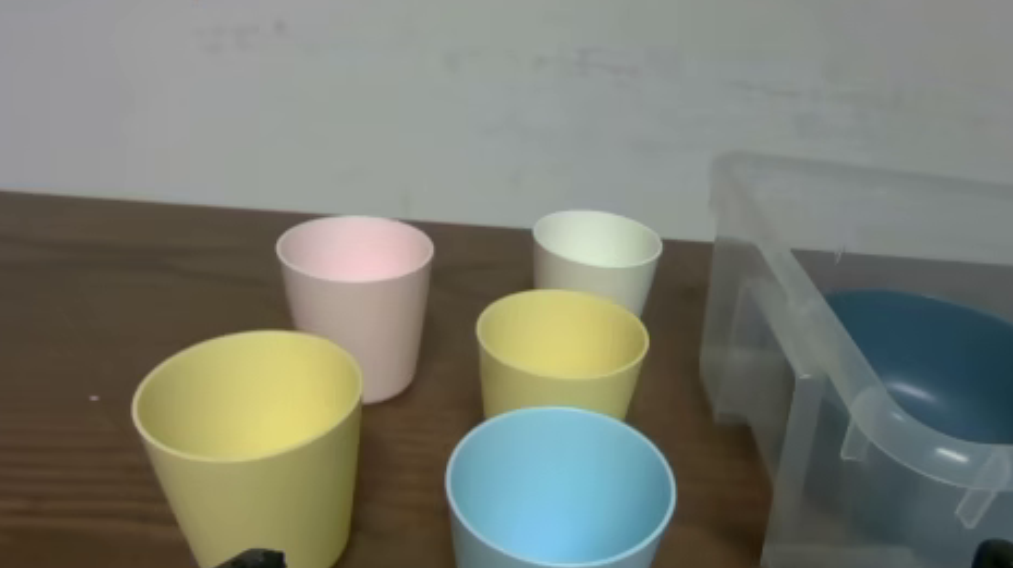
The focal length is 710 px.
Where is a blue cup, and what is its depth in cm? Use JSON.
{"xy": [560, 484], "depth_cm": 27.7}
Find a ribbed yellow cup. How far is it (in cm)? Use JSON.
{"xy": [247, 405], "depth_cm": 29.2}
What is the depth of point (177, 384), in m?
0.26
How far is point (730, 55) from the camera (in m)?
0.55
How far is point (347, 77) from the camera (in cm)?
52.9
